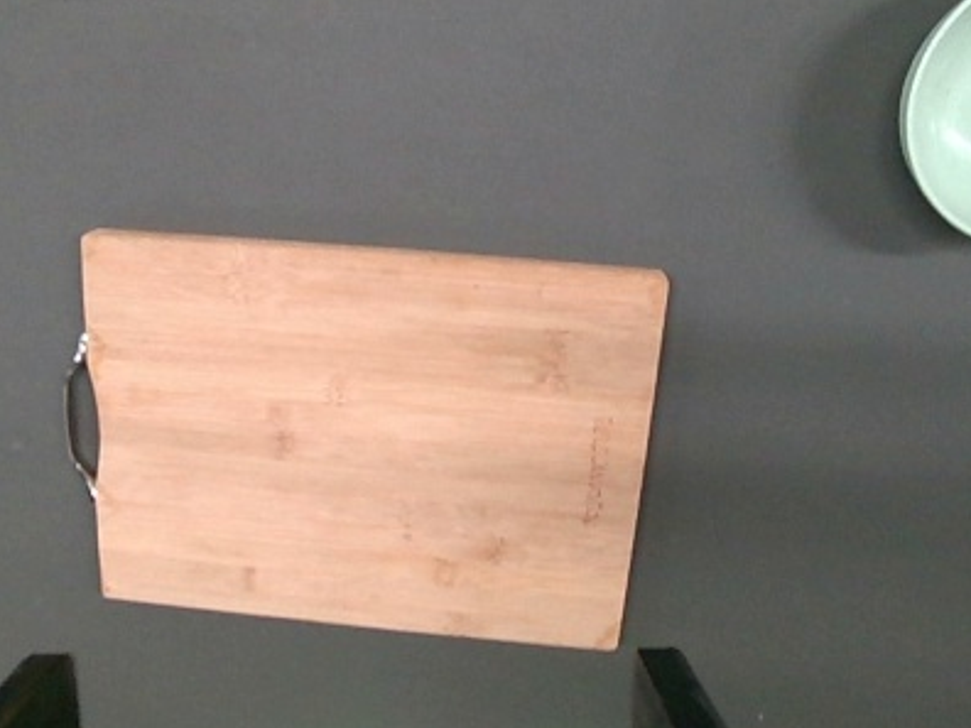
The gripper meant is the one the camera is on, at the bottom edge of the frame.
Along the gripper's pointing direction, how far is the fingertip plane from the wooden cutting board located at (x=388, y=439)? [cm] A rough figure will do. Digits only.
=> 39
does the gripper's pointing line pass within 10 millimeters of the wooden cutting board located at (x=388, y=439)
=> No.
